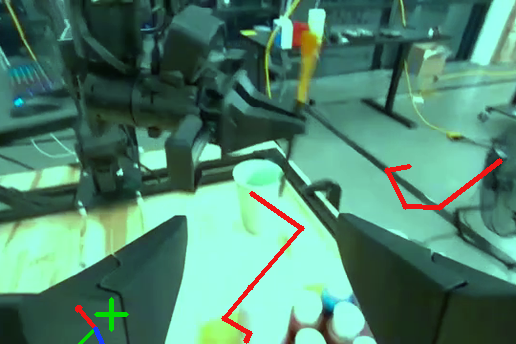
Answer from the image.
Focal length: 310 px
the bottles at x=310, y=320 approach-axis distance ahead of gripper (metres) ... 0.138
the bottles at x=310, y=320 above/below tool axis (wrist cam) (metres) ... 0.189 down
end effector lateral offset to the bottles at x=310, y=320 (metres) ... 0.060 to the right
